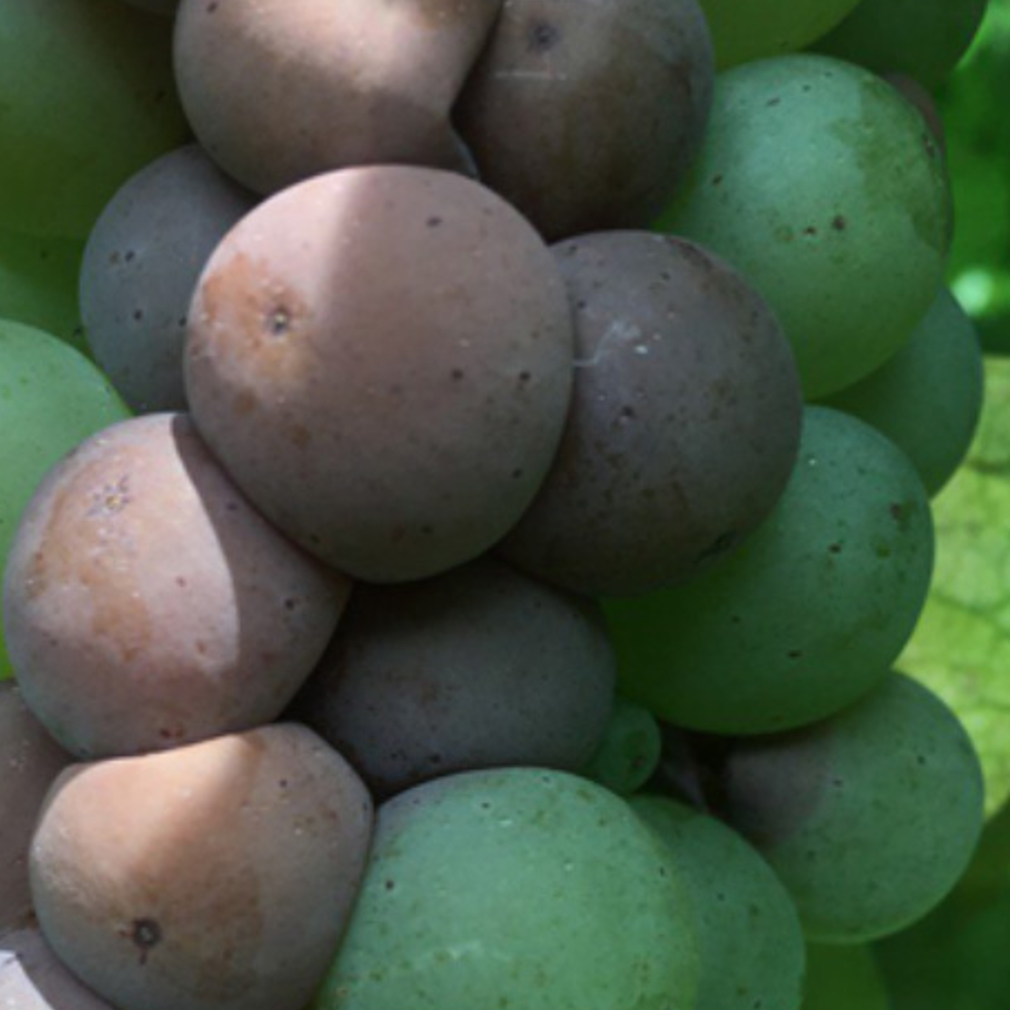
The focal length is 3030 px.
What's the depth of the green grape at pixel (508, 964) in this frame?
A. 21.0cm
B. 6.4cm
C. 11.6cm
C
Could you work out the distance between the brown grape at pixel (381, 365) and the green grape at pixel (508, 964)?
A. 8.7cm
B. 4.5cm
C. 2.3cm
C
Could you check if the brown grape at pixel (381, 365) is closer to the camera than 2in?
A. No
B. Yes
A
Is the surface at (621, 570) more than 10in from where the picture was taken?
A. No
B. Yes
A
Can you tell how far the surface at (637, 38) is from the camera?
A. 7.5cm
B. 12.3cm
B
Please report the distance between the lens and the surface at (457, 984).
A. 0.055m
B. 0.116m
B
